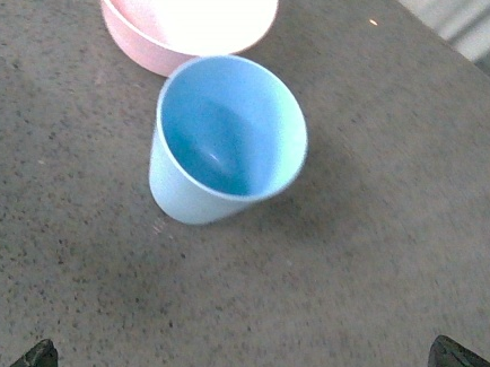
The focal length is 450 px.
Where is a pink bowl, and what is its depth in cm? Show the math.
Location: (167, 18)
Endpoints: (106, 24), (271, 24)
Apparent size = 271 - 106 = 165 px
Actual size ≈ 10.5 cm
Distance = focal length × actual size / apparent size = 450 × 10.5 / 165 = 28.6 cm
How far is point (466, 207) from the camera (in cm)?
36.5
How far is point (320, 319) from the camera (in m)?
0.30
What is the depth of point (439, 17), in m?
0.39
